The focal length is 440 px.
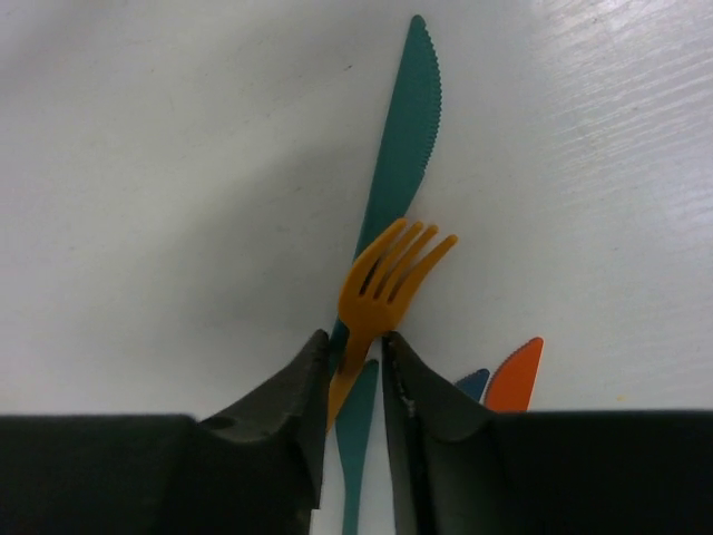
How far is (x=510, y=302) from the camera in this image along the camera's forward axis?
0.133 m

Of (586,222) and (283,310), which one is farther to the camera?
(283,310)

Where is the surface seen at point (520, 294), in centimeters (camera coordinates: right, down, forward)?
(4.8, 0.7, 13.1)

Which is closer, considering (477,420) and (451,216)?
(477,420)

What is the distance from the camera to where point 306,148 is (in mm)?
124

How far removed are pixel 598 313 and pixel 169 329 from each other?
150 mm

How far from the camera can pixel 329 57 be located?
11.2 centimetres

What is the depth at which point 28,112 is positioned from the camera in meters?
0.139

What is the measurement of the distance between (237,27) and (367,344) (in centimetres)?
9.9

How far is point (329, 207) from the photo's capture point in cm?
13.1

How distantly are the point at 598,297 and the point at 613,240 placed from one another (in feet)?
0.059

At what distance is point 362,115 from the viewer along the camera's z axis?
4.61 inches

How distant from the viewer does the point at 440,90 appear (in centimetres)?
11.0

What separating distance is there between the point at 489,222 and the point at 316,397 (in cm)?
6.7

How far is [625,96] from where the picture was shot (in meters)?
0.102

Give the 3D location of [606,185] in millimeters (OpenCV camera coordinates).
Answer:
(63, -22, 112)

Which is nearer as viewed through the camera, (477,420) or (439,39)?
(477,420)
